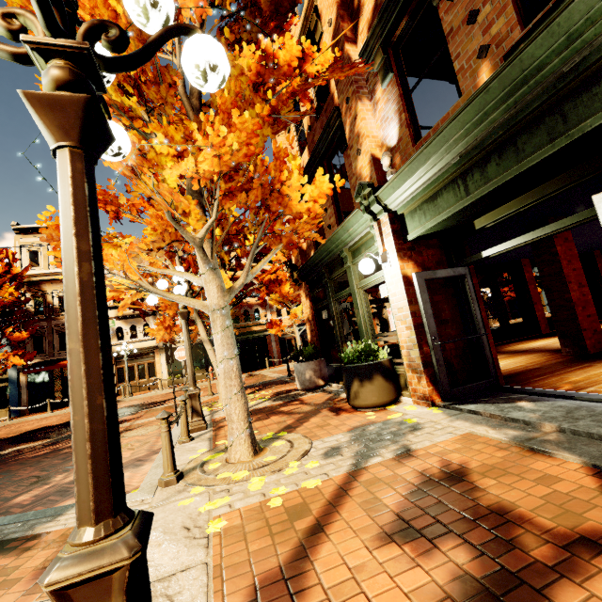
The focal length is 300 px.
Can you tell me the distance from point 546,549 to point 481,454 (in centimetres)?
140

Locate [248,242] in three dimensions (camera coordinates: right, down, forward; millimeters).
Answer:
(-1669, -1880, 9625)

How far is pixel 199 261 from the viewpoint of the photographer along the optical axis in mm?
4488

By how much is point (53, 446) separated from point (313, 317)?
327 inches

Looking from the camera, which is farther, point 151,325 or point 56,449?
point 151,325

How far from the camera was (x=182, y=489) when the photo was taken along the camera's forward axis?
3533mm

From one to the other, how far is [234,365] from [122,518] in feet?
10.6

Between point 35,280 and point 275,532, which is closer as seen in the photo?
point 275,532

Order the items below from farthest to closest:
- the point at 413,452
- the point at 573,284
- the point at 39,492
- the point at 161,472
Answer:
the point at 573,284, the point at 39,492, the point at 161,472, the point at 413,452

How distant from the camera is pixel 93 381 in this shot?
3.76 ft

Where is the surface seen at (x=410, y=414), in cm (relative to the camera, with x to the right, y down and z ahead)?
(178, 184, 489)

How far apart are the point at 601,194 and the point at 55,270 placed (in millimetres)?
30224

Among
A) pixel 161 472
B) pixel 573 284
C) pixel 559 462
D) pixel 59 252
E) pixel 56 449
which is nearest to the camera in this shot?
pixel 559 462

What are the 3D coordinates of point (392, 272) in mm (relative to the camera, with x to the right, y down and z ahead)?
(1698, -531, 5574)

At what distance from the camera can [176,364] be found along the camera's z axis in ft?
81.5

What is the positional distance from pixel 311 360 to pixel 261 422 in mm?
3230

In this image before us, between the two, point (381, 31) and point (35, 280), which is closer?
point (381, 31)

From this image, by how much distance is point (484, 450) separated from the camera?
3.21 meters

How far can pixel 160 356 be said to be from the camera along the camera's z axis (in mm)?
24469

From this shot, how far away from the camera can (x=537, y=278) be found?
13945 millimetres

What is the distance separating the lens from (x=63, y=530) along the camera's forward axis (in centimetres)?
311

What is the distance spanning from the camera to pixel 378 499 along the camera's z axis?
2660 millimetres

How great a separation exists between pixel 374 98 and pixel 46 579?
6.97 m
